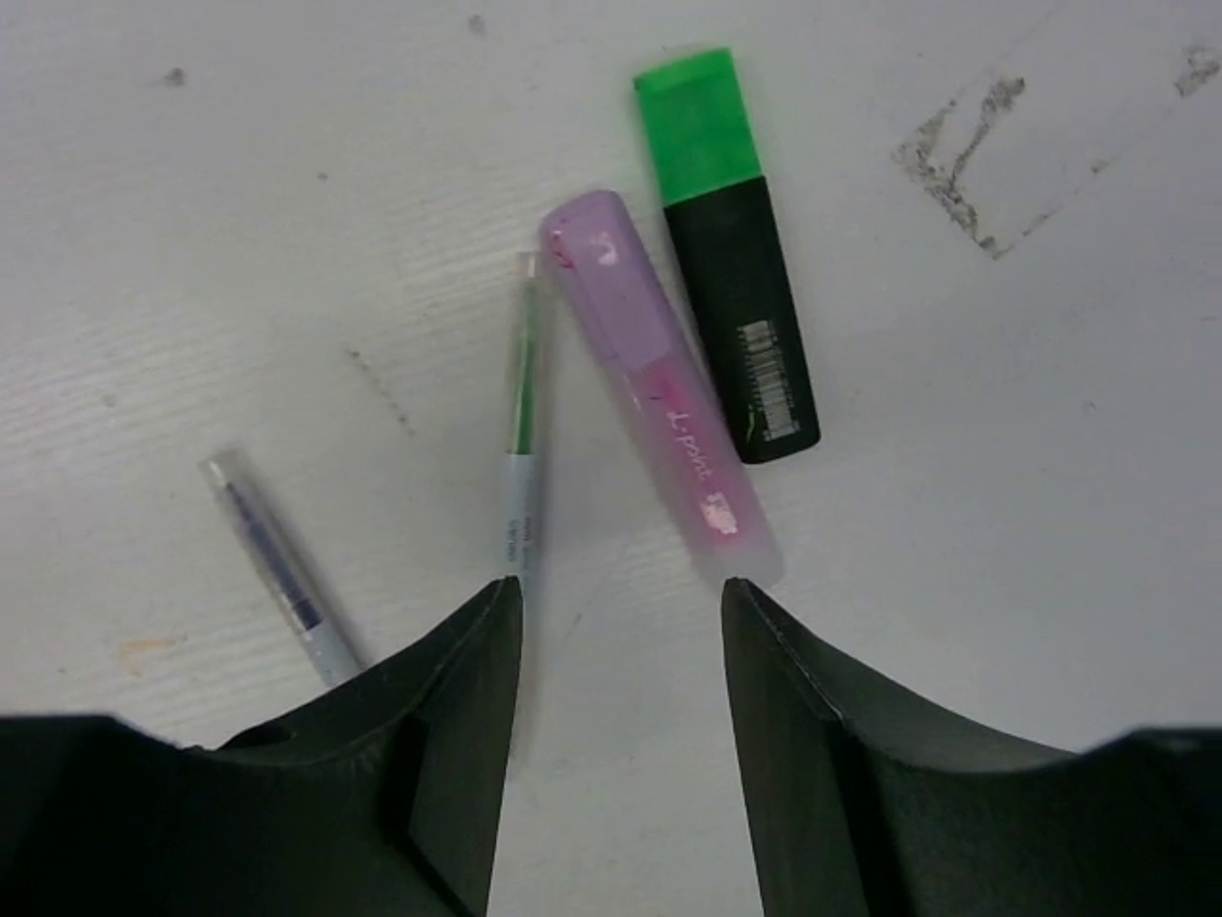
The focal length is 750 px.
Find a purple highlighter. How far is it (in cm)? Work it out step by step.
Pixel: (592, 243)
Endpoints: (630, 411), (701, 378)
Size in the image = √((701 − 630)² + (411 − 378)²) = 78 px
Real size ≈ 2.1 cm
Distance = focal length × real size ÷ size in the image = 750 × 2.1 ÷ 78 = 20.2 cm
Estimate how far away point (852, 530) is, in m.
0.227
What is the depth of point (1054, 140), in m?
0.209
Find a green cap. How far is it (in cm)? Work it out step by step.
Pixel: (690, 96)
Endpoints: (679, 60), (712, 190)
Size in the image = √((712 − 679)² + (190 − 60)²) = 134 px
Real size ≈ 3.2 cm
Distance = focal length × real size ÷ size in the image = 750 × 3.2 ÷ 134 = 17.9 cm
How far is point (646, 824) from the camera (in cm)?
24.1
